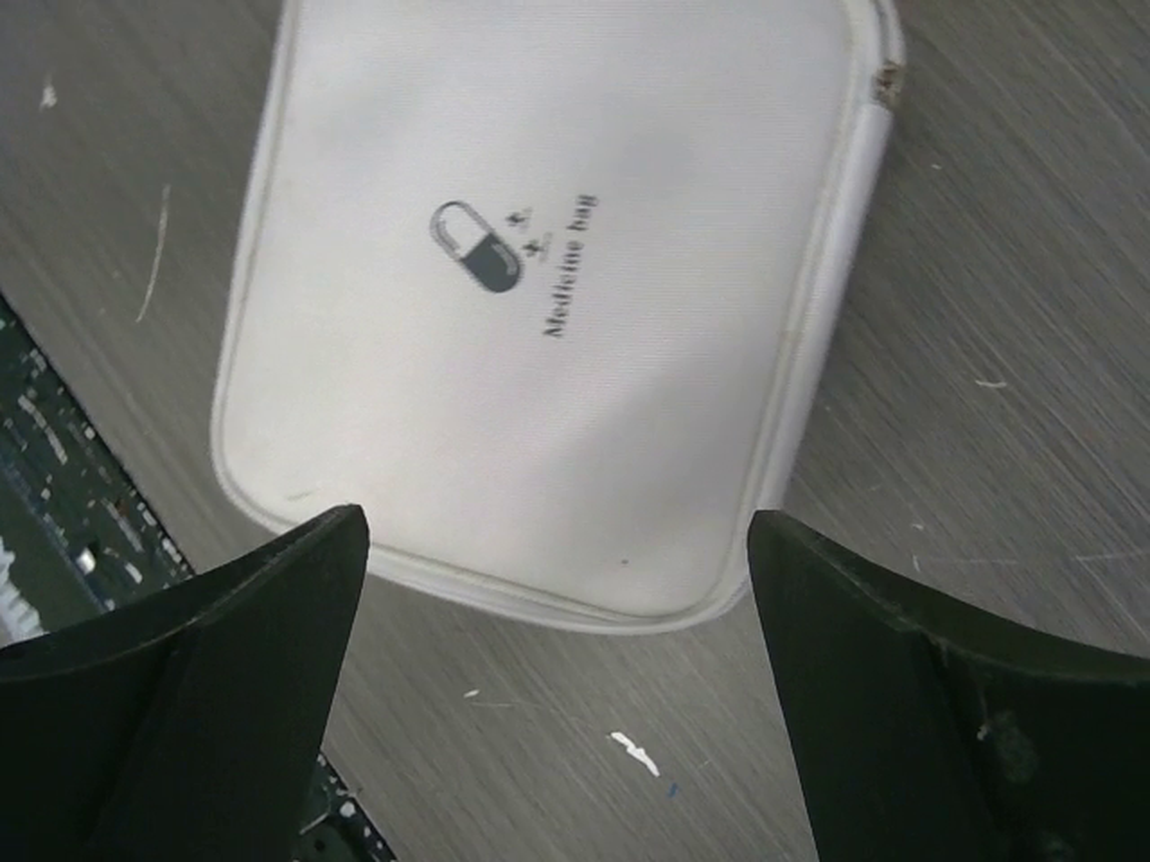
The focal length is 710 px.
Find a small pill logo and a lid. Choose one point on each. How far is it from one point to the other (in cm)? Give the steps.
Small pill logo: pixel (460, 232), depth ~ 25.8 cm
Lid: pixel (548, 234), depth ~ 25.3 cm
Offset in the image plane ~ 3.2 cm
Depth offset = 25.8 - 25.3 = 0.5 cm
Straight-line distance = sqrt(offset in the image plane**2 + depth offset**2) = sqrt(3.2**2 + 0.5**2) = 3.2 cm
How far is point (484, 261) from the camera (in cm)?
25.7
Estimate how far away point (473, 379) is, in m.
0.261
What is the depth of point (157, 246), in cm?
40.2
